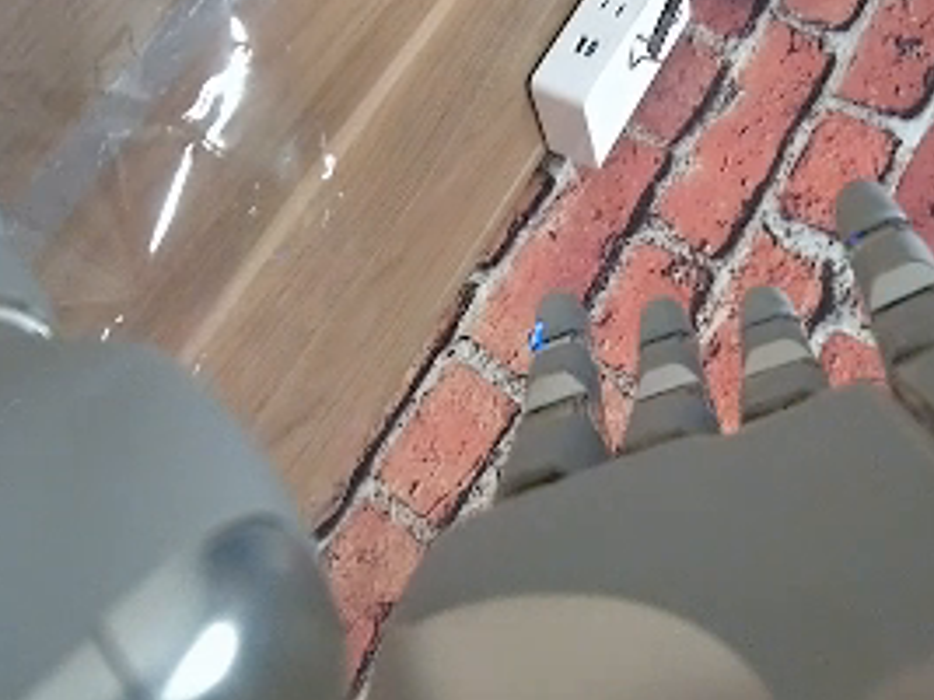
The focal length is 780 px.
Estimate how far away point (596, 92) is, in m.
0.498
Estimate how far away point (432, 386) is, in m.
0.517
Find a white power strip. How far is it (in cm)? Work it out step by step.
Position in the image: (613, 19)
Opposite edges: (568, 20), (655, 73)
Span in the image = sqrt((655 - 568)^2 + (73 - 20)^2) = 102 px
Real span ≈ 7.3 cm
Depth = focal length * real span / span in the image = 780 * 7.3 / 102 = 55.8 cm
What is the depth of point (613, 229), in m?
0.547
